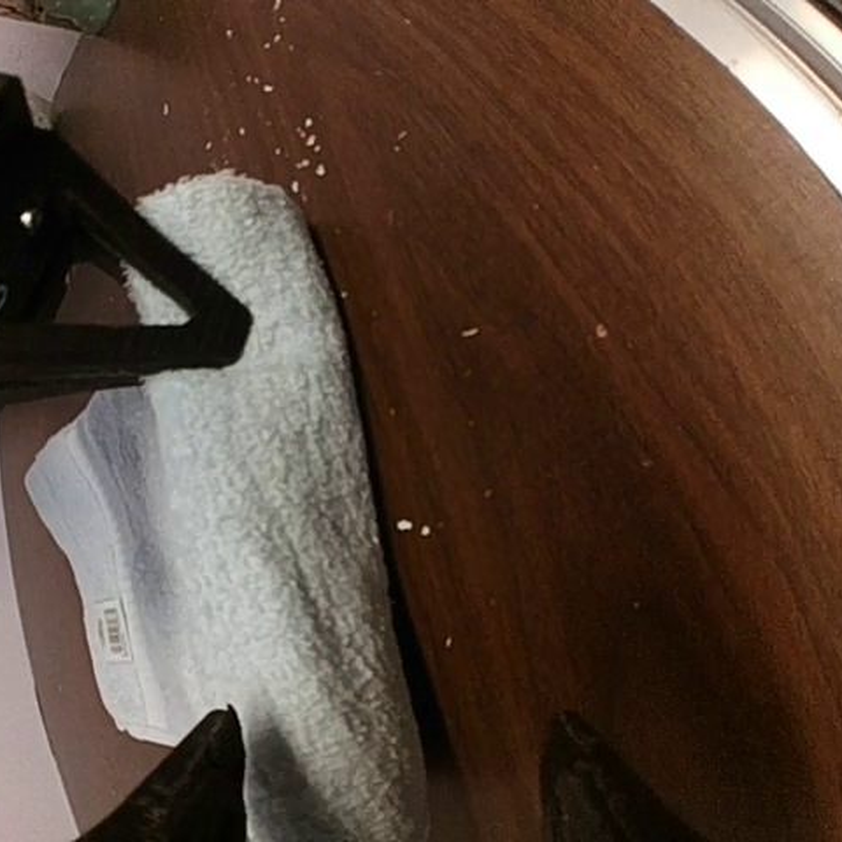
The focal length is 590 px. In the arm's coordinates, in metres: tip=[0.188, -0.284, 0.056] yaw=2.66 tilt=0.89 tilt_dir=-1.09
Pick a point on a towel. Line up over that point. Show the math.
Towel: at (204, 499)
Where the gripper would land: (531, 677)
Error right in the picture ≈ -0.062 m
Error up in the picture ≈ 0.040 m
Picture right, in the arm's axes = (cos(yaw), sin(yaw)) = (cos(2.66), sin(2.66)) = (-0.886, 0.463)
Picture up, in the arm's axes = (-sin(yaw), cos(yaw)) = (-0.463, -0.886)
Move = error right · picture right + error up · picture up = -0.062 · (-0.886, 0.463) + 0.040 · (-0.463, -0.886) = (0.036, -0.064) m
Goal = tip + move = (0.188, -0.284) + (0.036, -0.064) = (0.224, -0.348) m
Length of the move = √(0.036² + (-0.064)²) = 0.073 m
Lined up before moving (within 0.02 m)? 0.073 ≥ 0.02, so no
